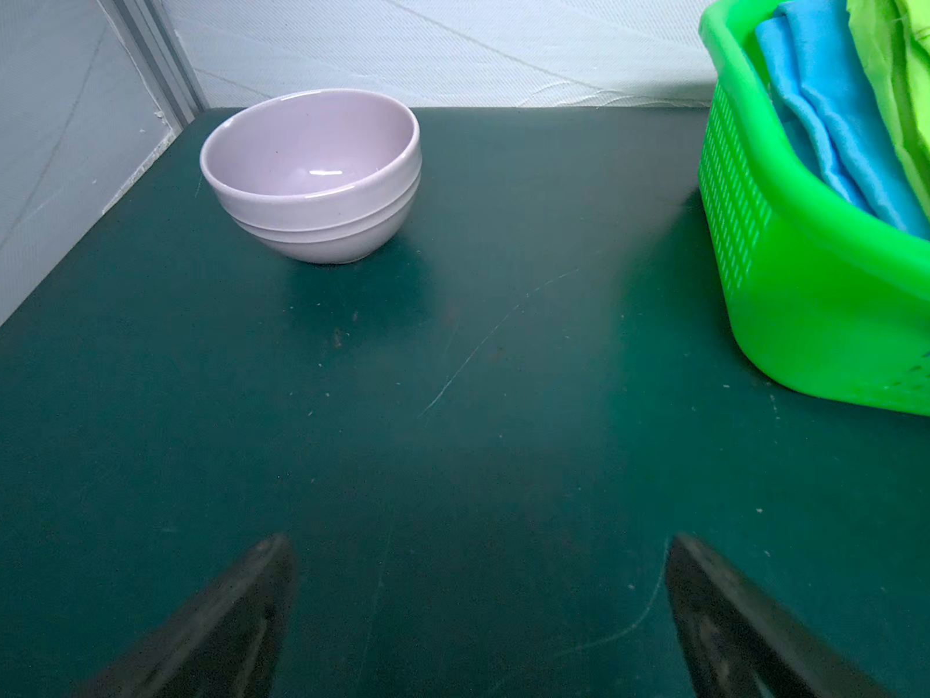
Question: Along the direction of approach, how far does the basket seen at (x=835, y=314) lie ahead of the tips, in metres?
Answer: 0.071 meters.

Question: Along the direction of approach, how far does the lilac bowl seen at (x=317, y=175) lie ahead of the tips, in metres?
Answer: 0.221 meters.

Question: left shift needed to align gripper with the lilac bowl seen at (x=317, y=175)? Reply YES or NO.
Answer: YES.

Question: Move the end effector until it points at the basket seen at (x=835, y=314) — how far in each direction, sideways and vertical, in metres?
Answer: 0.131 meters to the right, then 0.031 meters up.

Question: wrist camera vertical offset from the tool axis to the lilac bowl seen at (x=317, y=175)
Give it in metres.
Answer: 0.062 meters up.

